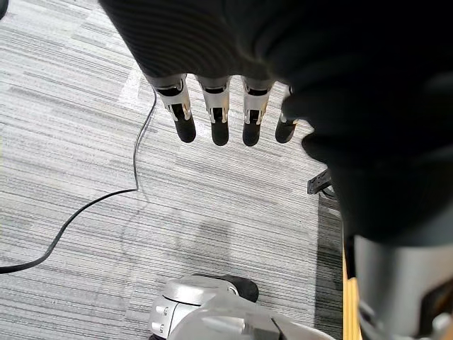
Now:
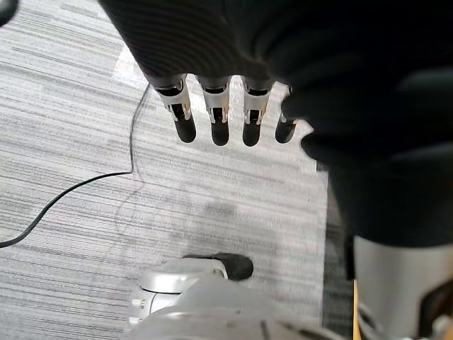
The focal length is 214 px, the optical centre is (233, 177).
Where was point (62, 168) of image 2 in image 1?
[64, 185]
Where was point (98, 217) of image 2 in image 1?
[95, 235]
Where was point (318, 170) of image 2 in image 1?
[309, 192]
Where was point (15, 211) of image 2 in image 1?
[14, 226]
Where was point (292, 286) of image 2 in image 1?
[285, 308]
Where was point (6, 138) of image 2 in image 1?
[12, 156]
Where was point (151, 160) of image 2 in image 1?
[150, 180]
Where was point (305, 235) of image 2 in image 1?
[297, 256]
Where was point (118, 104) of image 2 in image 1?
[122, 127]
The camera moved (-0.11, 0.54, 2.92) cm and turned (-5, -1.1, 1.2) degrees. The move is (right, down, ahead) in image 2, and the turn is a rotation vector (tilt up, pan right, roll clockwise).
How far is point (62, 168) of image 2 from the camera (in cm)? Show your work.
Same point in image 1: (64, 185)
Lens distortion: small
With the camera's turn undone = (64, 185) rotated by (5, 1.1, -1.2) degrees = (71, 170)
Disparity in x = 71 - 62 = 9 px, too small to triangulate
Depth by eye ~ 52.2 cm
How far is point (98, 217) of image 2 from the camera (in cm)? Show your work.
Same point in image 1: (95, 235)
Lens distortion: small
With the camera's turn undone = (95, 235) rotated by (5, 1.1, -1.2) degrees = (104, 218)
Disparity in x = 104 - 98 = 6 px, too small to triangulate
Depth by eye ~ 51.4 cm
